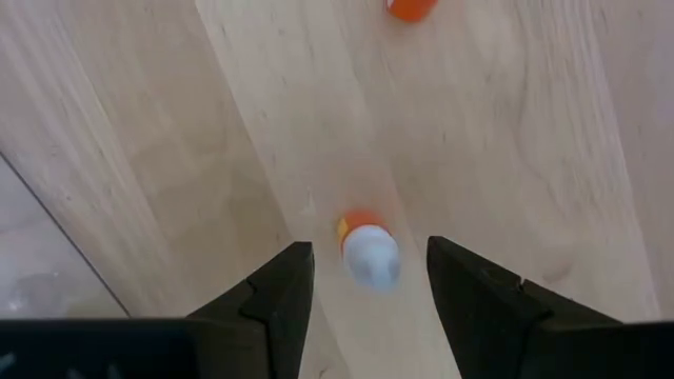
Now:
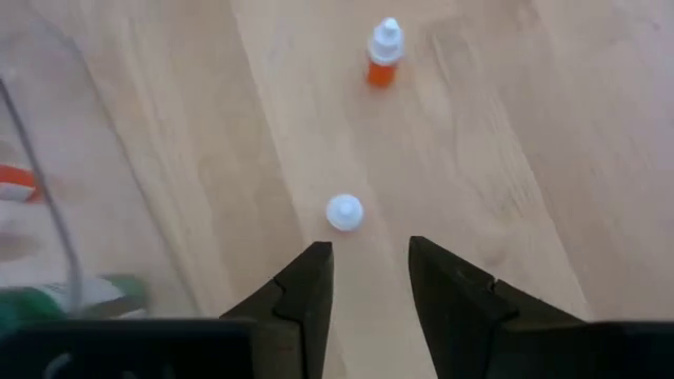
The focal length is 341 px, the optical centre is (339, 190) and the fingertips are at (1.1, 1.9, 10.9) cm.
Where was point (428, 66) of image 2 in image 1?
out of view
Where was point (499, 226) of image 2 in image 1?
[569, 234]
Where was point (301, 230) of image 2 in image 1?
[289, 234]
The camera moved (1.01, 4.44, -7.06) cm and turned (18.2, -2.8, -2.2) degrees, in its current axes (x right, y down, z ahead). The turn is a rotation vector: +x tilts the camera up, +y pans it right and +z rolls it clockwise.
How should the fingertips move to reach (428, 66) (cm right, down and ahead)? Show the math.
Same point in image 1: out of view, so can't triangulate
Depth ≈ 21.2 cm
Right of the camera = (x - centre x) · depth / focal length = (428 - 339) · 21.2 / 341 = 5.5 cm
Down from the camera = (y - centre y) · depth / focal length = (66 - 190) · 21.2 / 341 = -7.7 cm
From the fingertips = (right, down, depth) - fingertips = (5.5, -7.7, 21.2) - (1.1, 1.9, 10.9) = (4.4, -9.6, 10.3) cm
Between the fingers? no
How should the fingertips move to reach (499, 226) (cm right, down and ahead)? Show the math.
Same point in image 1: (569, 234)
Lens distortion: small
Corrected for the turn = (569, 234) rotated by (-18.2, 2.8, 2.2) degrees = (616, 368)
Parallax in y = 368 - 226 = 142 px
Pixels from centre = 368 - 190 = 178 px
Depth = (focal length · move down - pixels from centre · move ahead) / parallax = (341 · 4.44 - 178 · (-7.06)) / 142 = (1514.04 - (-1256.68)) / 142 = 2770.72 / 142 = 19.5 cm
Right of the camera = (x - centre x) · depth / focal length = (499 - 339) · 19.5 / 341 = 9.1 cm
Down from the camera = (y - centre y) · depth / focal length = (226 - 190) · 19.5 / 341 = 2.1 cm
From the fingertips = (right, down, depth) - fingertips = (9.1, 2.1, 19.5) - (1.1, 1.9, 10.9) = (8.0, 0.2, 8.6) cm
Between the fingers? no
